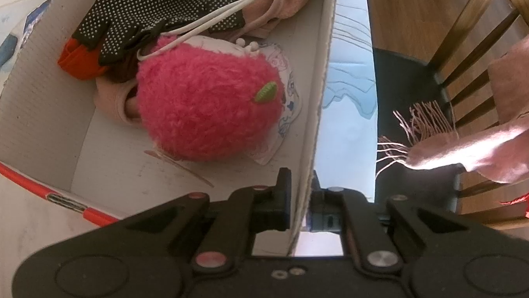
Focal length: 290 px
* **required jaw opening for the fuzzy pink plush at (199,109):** 6 cm.
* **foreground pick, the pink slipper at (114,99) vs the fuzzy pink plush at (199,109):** The fuzzy pink plush.
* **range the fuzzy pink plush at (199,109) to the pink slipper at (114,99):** 11 cm.
